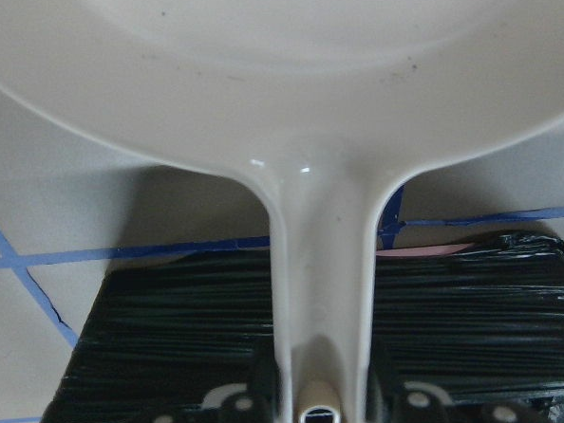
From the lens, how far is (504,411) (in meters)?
0.105

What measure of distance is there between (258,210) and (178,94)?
11.2 cm

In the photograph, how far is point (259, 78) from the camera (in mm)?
174

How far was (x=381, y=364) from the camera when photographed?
13.6 cm

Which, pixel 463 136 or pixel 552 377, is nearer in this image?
pixel 463 136

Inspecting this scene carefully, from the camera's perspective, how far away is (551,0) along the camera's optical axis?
154 mm

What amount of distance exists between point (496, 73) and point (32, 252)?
10.51 inches

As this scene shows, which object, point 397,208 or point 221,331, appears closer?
point 221,331

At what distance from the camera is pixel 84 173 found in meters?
0.233

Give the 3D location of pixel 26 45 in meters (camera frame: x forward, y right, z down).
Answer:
(0.132, -0.077, -0.050)

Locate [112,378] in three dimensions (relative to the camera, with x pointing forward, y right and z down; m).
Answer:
(0.227, -0.087, 0.086)

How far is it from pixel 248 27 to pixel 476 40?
88 millimetres

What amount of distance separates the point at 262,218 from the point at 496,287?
140 millimetres

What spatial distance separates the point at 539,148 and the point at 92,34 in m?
0.226

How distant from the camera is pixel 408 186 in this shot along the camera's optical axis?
0.253 meters

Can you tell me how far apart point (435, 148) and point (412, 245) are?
15.2 centimetres

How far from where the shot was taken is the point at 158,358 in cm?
23.3

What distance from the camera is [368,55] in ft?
0.579

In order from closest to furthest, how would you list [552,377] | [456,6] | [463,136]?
[463,136]
[456,6]
[552,377]

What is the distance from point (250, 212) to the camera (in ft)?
0.852

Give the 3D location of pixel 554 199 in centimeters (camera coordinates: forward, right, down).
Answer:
(26.6, 16.5, -0.7)

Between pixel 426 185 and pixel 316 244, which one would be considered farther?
pixel 426 185

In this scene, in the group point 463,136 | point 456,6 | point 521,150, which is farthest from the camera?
point 521,150
